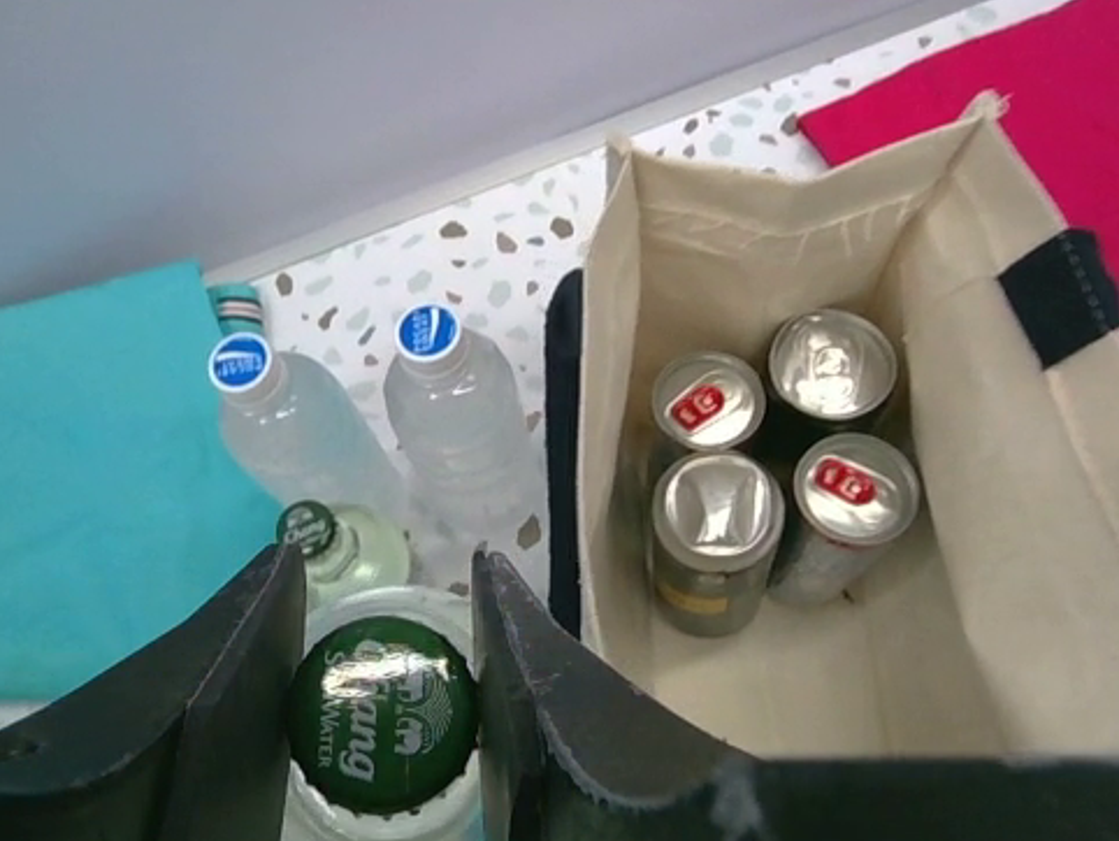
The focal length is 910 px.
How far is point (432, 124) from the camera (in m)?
0.63
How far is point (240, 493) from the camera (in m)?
0.57
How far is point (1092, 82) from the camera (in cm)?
58.7
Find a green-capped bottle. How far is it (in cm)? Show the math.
Location: (384, 828)
Opposite edges: (291, 749), (474, 749)
Size in pixels = 474 - 291 = 183 px
Physical size ≈ 2.5 cm
Distance = focal length * physical size / size in pixels = 910 * 2.5 / 183 = 12.4 cm
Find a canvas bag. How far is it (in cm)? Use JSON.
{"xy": [1004, 633], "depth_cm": 32.5}
